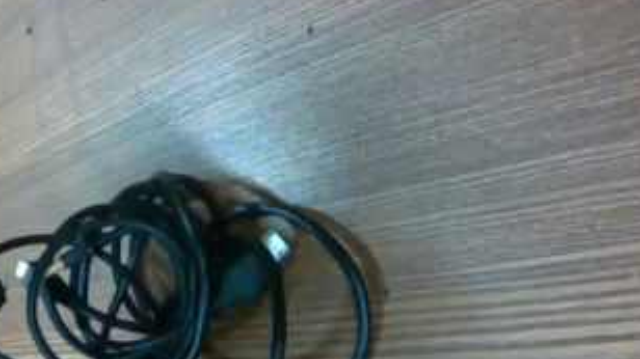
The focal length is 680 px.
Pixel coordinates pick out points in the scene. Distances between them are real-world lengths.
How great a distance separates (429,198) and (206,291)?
111mm

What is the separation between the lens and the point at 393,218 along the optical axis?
0.949ft

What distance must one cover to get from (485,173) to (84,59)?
0.870ft

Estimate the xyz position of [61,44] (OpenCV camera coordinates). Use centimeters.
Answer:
(-17.0, -9.0, 43.1)

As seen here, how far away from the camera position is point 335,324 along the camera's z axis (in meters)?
0.301

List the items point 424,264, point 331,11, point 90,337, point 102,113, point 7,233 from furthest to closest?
point 7,233
point 102,113
point 90,337
point 331,11
point 424,264

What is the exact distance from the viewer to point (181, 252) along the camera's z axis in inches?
12.65

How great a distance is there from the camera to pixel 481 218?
269 mm

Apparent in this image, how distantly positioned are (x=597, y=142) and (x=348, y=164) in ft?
0.318

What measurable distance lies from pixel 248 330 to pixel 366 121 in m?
0.116

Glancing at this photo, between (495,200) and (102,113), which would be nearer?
(495,200)

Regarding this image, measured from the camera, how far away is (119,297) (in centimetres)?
36.4

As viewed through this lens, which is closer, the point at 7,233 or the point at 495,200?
the point at 495,200

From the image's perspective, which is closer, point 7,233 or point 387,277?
point 387,277

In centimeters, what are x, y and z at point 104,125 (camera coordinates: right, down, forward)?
(-13.1, -3.3, 40.1)

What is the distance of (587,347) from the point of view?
24.6 centimetres

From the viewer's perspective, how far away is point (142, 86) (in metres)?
0.382

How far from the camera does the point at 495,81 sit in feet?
0.886

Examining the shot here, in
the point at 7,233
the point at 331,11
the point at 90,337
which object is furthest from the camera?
the point at 7,233

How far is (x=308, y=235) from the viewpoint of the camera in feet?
1.023

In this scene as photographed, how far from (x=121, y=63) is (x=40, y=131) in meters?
0.092

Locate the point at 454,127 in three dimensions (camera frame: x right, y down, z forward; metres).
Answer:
(0.050, -0.019, 0.278)
